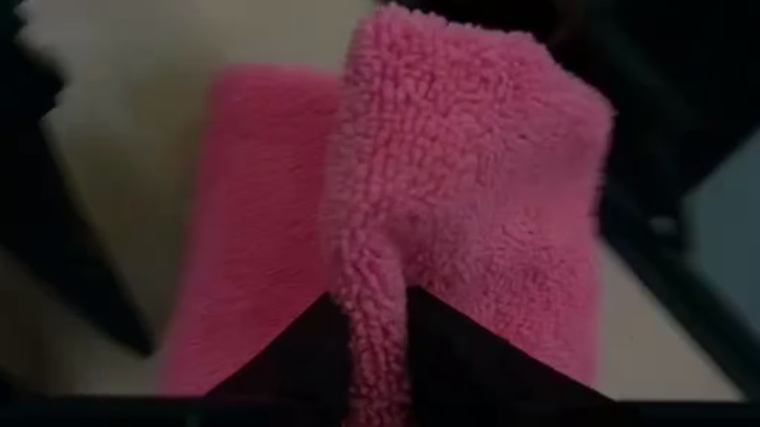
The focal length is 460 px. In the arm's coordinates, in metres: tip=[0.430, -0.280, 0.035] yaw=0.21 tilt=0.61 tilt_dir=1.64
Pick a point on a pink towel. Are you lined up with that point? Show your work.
Pink towel: pixel (453, 215)
Going straight down, the gripper lands at: (383, 312)
Gap right in the picture ~ 0.013 m
Gap up in the picture ~ 0.020 m
Picture right, in the arm's axes = (cos(yaw), sin(yaw)) = (cos(0.21), sin(0.21)) = (0.978, 0.208)
Picture up, in the arm's axes = (-sin(yaw), cos(yaw)) = (-0.208, 0.978)
Move = gap right * picture right + gap up * picture up = 0.013 * (0.978, 0.208) + 0.020 * (-0.208, 0.978) = (0.009, 0.022) m
New position = tip + move = (0.430, -0.280) + (0.009, 0.022) = (0.439, -0.258) m
Length of the move = sqrt(0.009**2 + 0.022**2) = 0.024 m
Lined up (within 0.02 m)? 0.024 >= 0.02, so no
